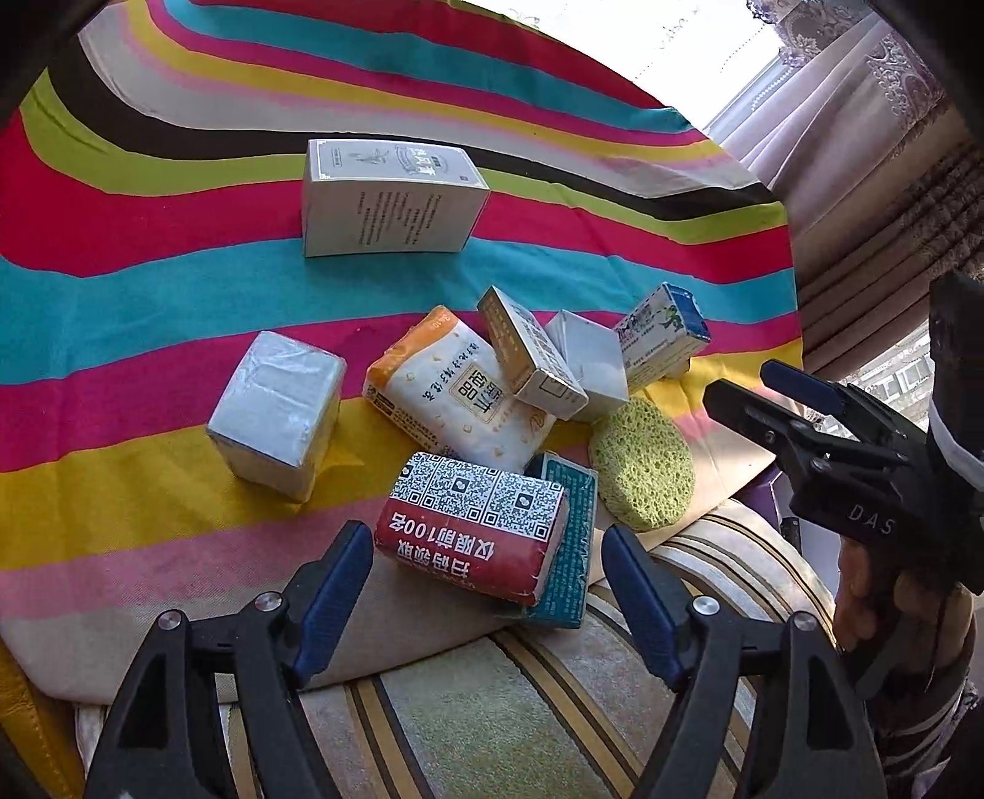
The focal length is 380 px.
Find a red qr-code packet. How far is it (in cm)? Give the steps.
Location: (480, 528)
Edge pixels: (454, 582), (487, 467)
Size in the image = √((487 − 454)² + (582 − 467)²) = 120 px
Real size ≈ 3.9 cm
Depth = focal length × real size ÷ size in the image = 380 × 3.9 ÷ 120 = 12.3 cm
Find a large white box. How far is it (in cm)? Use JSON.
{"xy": [370, 195], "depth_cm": 15.3}
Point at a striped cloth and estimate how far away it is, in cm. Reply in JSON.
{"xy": [203, 234], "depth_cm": 15.2}
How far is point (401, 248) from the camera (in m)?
0.20
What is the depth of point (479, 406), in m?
0.15
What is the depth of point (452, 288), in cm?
20.6
